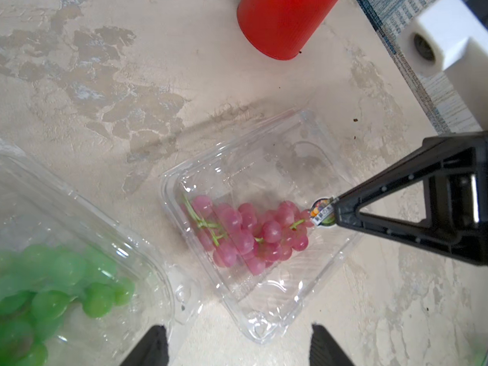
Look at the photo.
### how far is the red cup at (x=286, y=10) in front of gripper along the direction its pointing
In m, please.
about 0.303m

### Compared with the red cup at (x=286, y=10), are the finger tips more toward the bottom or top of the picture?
bottom

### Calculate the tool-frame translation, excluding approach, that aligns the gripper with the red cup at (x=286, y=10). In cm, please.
5.6cm right and 12.8cm up

